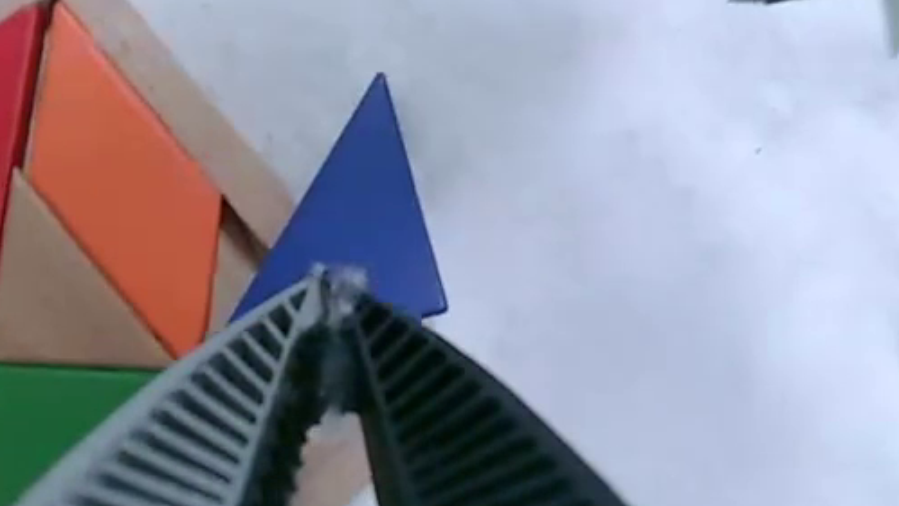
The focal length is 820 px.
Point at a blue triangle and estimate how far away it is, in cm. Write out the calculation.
Position in the image: (355, 216)
Edge pixels: (304, 194), (438, 275)
Apparent span = √((438 − 304)² + (275 − 194)²) = 157 px
True span ≈ 2.9 cm
Depth = focal length × true span / apparent span = 820 × 2.9 / 157 = 15.1 cm
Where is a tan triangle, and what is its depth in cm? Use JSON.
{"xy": [56, 310], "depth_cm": 13.6}
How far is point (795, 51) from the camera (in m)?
0.18
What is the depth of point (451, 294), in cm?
15.8
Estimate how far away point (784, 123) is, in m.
0.18
